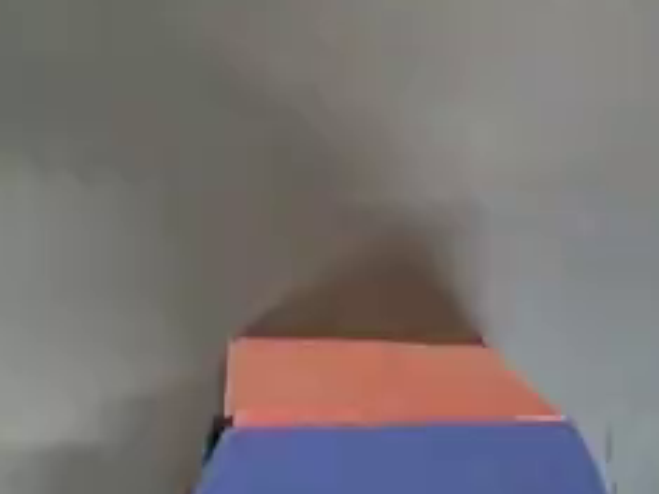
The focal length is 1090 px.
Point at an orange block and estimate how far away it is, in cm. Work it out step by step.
Location: (287, 380)
Edge pixels: (228, 381), (522, 381)
Size in pixels = 522 - 228 = 294 px
Real size ≈ 6.3 cm
Distance from the camera = focal length * real size / size in pixels = 1090 * 6.3 / 294 = 23.4 cm
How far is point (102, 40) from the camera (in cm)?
22.7
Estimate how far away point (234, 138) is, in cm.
23.5
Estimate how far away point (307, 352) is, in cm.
23.7
